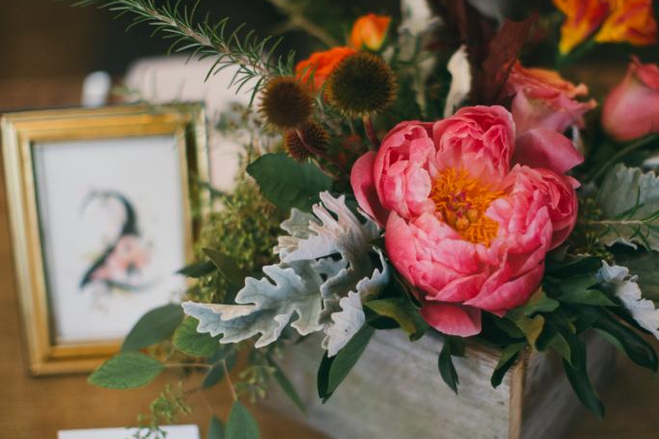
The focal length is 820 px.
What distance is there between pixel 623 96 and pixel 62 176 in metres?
0.54

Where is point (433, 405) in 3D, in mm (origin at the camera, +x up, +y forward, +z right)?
(-155, 679, 87)

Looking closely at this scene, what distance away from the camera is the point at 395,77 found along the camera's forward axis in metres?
0.64

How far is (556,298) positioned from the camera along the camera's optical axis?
0.59 metres

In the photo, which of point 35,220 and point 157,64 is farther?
point 157,64

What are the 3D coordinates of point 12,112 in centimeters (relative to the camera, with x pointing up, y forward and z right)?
(10, 82, -31)

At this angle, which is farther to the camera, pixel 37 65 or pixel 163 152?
pixel 37 65

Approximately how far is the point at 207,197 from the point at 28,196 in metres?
0.18

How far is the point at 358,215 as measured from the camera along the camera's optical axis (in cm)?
63

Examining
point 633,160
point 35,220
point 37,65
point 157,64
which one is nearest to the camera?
point 633,160

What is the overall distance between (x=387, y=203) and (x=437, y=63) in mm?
249

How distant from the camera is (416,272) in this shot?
1.85ft

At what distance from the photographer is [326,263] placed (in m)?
0.62

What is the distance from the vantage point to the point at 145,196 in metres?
0.86

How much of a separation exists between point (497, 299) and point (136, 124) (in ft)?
1.45

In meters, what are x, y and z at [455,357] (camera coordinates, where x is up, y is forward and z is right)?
(-0.11, 0.63, 0.10)

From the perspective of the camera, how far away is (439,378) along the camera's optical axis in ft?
2.15

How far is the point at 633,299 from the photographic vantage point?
22.0 inches

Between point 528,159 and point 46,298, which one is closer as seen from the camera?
point 528,159

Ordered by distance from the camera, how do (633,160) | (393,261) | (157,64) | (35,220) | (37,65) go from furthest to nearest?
(37,65), (157,64), (35,220), (633,160), (393,261)

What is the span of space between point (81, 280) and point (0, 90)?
537 mm

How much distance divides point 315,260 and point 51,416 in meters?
0.37

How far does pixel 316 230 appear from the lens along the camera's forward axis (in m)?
0.57
